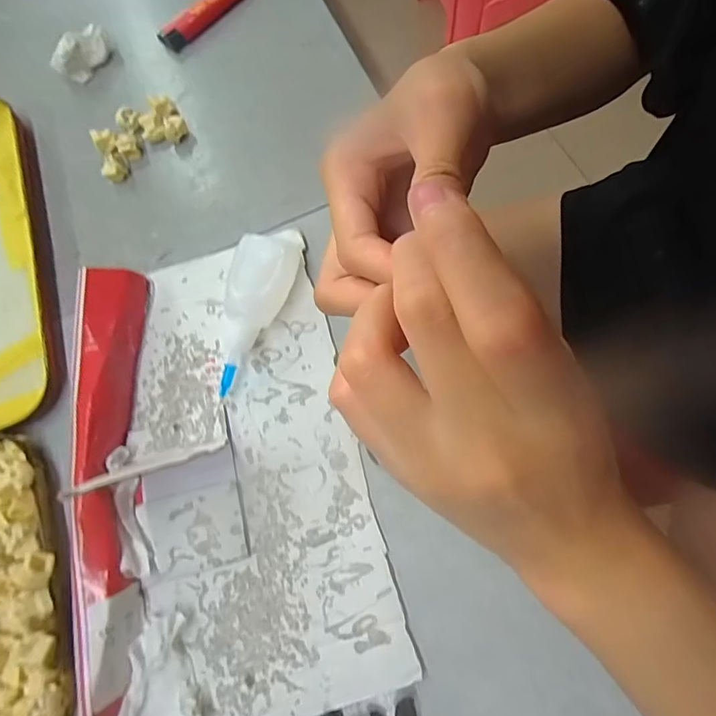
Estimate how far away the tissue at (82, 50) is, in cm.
34.0
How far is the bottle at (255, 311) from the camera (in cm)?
25.7
